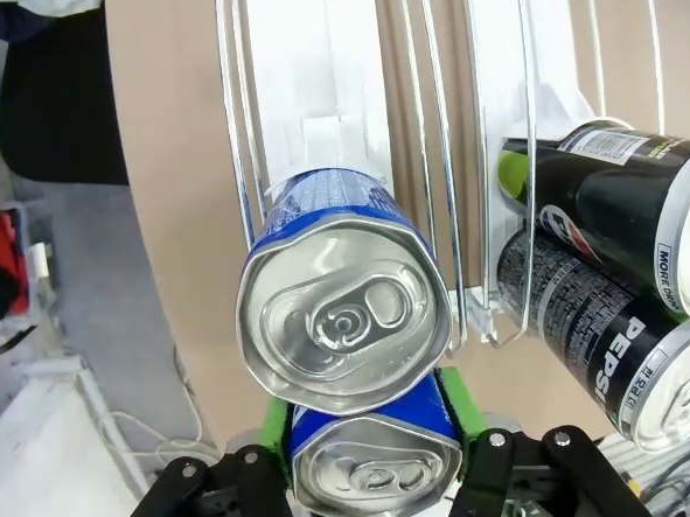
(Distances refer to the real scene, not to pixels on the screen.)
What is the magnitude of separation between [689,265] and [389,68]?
167 mm

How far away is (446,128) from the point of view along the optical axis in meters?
0.213

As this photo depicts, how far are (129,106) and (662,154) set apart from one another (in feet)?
0.802

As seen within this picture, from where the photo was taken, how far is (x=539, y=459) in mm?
93

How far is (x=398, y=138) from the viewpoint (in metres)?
0.218

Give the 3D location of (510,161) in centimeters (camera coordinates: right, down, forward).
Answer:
(8.6, -5.0, 20.5)

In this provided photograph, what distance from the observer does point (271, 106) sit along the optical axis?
204 millimetres

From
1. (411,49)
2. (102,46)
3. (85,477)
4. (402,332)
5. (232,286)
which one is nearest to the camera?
(402,332)

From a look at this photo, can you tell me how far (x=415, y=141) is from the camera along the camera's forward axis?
21.8 cm

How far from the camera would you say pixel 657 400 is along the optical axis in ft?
0.364

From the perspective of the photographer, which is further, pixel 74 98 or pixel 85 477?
pixel 85 477

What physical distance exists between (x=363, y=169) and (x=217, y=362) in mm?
151

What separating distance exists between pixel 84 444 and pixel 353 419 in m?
1.546

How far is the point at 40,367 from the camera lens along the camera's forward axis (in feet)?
4.057

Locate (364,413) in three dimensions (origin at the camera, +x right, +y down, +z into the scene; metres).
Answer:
(0.005, 0.038, 0.099)

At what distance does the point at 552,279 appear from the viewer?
0.590 ft

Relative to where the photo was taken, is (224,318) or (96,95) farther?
(96,95)

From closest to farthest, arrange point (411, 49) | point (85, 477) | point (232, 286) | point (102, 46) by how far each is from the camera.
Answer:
point (411, 49) < point (232, 286) < point (102, 46) < point (85, 477)

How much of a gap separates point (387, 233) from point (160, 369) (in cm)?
136.6

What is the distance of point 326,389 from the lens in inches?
3.66

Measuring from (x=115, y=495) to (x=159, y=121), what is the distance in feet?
5.265

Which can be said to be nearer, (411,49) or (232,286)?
(411,49)

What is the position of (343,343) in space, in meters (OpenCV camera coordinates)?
(0.000, 0.019, 0.094)
